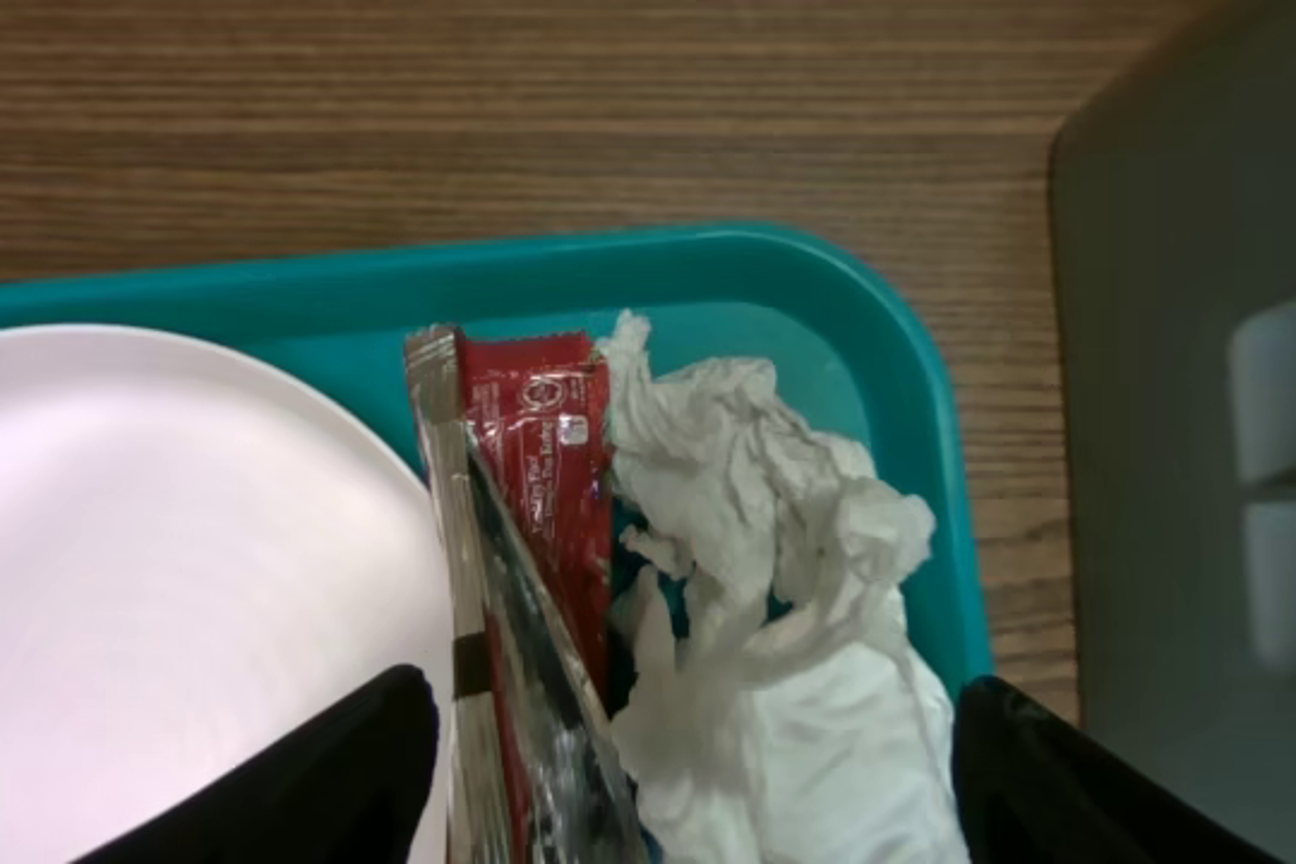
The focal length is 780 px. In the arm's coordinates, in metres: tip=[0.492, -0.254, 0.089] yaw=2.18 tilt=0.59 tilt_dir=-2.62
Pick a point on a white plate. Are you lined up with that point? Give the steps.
White plate: at (186, 562)
Where the gripper would land: (677, 657)
Offset right in the picture ~ -0.107 m
Offset up in the picture ~ 0.015 m
Picture right, in the arm's axes = (cos(yaw), sin(yaw)) = (cos(2.18), sin(2.18)) = (-0.572, 0.820)
Picture up, in the arm's axes = (-sin(yaw), cos(yaw)) = (-0.820, -0.572)
Move = offset right * picture right + offset up * picture up = -0.107 * (-0.572, 0.820) + 0.015 * (-0.820, -0.572) = (0.049, -0.096) m
Goal = tip + move = (0.492, -0.254) + (0.049, -0.096) = (0.541, -0.350) m
Length of the move = sqrt(0.049**2 + (-0.096)**2) = 0.108 m
Lined up (within 0.02 m)? 0.108 >= 0.02, so no
